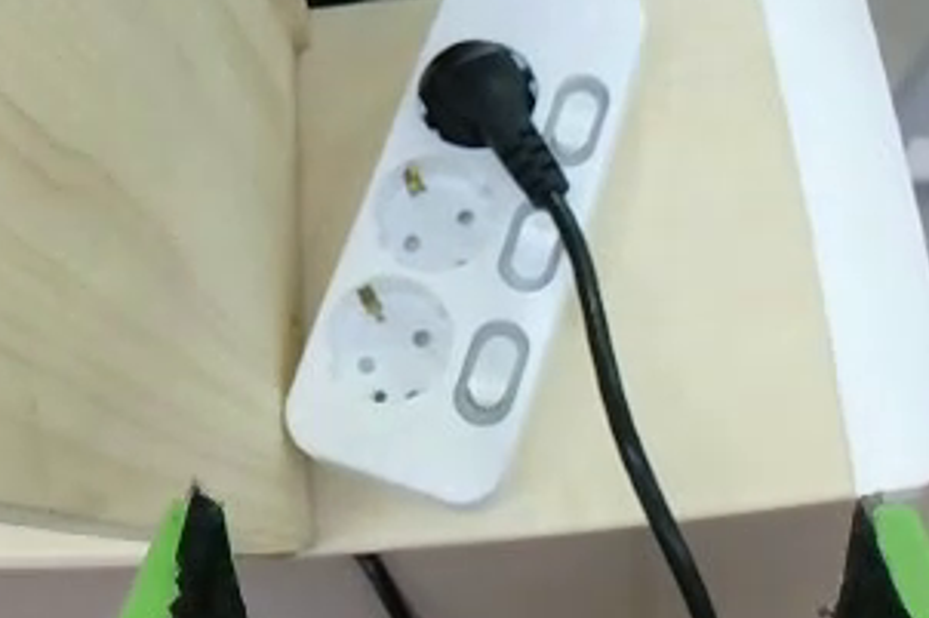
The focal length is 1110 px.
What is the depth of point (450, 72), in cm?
34.1
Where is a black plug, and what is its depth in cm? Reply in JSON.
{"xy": [475, 90], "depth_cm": 33.7}
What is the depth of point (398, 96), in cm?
39.8
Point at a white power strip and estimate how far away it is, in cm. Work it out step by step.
Location: (447, 290)
Edge pixels: (370, 189), (562, 254)
Size in pixels = sqrt((562 - 370)**2 + (254 - 189)**2) = 203 px
Physical size ~ 6.5 cm
Depth = focal length * physical size / size in pixels = 1110 * 6.5 / 203 = 35.5 cm
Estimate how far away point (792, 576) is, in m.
0.386
